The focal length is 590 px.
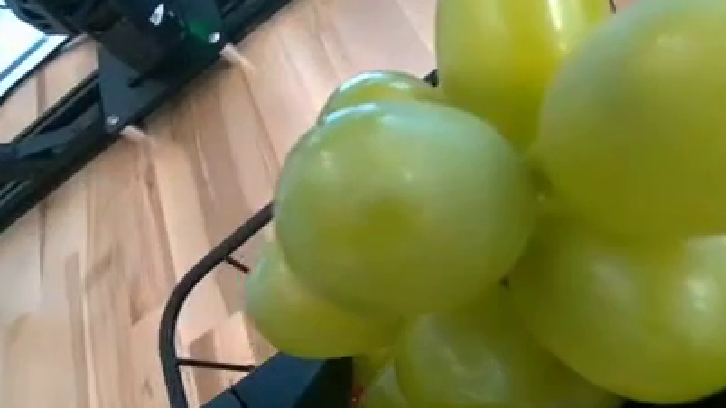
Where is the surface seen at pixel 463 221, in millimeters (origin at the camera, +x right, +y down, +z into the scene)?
(10, 2, 60)

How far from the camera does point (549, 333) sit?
0.066 m

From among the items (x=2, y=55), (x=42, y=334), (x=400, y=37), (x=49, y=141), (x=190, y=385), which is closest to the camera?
(x=190, y=385)

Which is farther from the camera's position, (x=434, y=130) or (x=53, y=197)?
(x=53, y=197)

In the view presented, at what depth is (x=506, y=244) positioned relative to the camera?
0.063 metres

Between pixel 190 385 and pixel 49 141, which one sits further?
pixel 49 141

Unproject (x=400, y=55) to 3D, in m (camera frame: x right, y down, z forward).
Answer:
(0.025, -0.097, 0.387)

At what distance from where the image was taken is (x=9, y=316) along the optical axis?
48.9 cm

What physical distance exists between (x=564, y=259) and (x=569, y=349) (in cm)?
1.1

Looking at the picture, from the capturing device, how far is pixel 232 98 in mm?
459

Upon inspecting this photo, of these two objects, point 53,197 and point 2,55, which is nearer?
point 53,197

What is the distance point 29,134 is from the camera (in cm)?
56.0

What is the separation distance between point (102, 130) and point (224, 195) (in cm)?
16.2

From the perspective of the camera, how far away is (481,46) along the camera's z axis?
74 millimetres

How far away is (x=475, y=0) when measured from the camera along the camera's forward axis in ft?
0.248

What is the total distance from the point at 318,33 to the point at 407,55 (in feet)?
0.285

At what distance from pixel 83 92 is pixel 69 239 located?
0.439 feet

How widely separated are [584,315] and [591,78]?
2.5 cm

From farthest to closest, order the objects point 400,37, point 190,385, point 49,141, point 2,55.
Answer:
1. point 2,55
2. point 49,141
3. point 400,37
4. point 190,385

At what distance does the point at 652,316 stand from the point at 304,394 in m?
0.042

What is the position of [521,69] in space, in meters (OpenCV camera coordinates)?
(0.020, -0.017, 0.072)

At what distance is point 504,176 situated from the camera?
0.206 ft

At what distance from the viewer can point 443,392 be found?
7.4 centimetres
